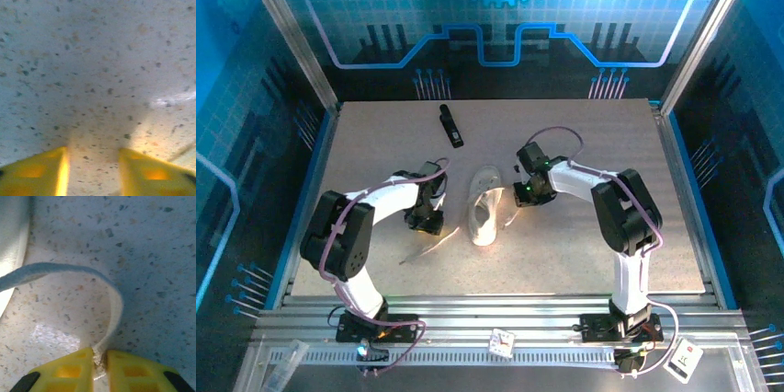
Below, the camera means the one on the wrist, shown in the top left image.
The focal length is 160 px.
Weighing the point at [149, 25] against the point at [107, 138] for camera distance, the nearer is the point at [149, 25].
The camera's distance to the point at [7, 26] comes out to 6 cm.
The camera's distance to the point at [102, 48] comes out to 7 cm.
